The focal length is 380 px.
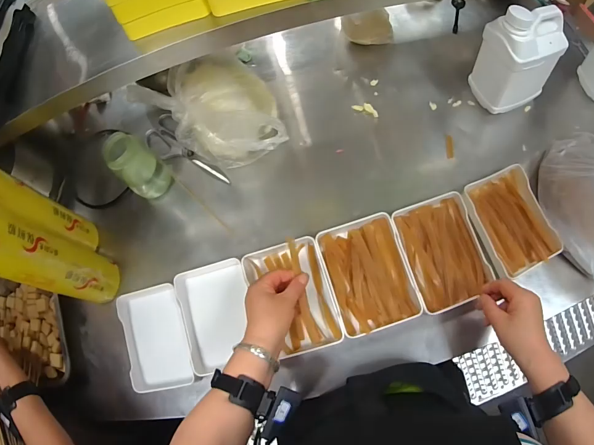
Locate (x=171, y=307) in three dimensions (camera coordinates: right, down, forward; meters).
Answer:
(-0.200, 0.137, 0.573)

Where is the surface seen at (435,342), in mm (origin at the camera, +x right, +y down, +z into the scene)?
(205, 185, 525)

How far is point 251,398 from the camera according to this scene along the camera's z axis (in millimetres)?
388

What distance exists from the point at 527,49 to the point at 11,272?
0.807 meters

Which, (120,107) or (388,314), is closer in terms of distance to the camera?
(388,314)

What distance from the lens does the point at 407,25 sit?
75.7 cm

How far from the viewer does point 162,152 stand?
0.691 metres

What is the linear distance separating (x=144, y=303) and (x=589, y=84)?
929 mm

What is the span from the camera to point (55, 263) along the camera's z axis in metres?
0.465

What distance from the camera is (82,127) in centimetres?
76.6

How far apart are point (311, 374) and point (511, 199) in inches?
16.68

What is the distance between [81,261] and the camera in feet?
1.749

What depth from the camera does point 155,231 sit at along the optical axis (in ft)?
2.115

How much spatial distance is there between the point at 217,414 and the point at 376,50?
0.707 m

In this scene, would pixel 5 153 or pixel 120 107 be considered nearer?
pixel 5 153

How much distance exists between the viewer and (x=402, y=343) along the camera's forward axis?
0.533m

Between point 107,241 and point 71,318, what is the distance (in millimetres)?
169

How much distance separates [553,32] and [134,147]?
70.1cm

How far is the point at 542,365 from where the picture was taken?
0.352 m

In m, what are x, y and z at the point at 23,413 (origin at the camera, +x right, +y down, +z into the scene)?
(-0.378, 0.271, 0.370)
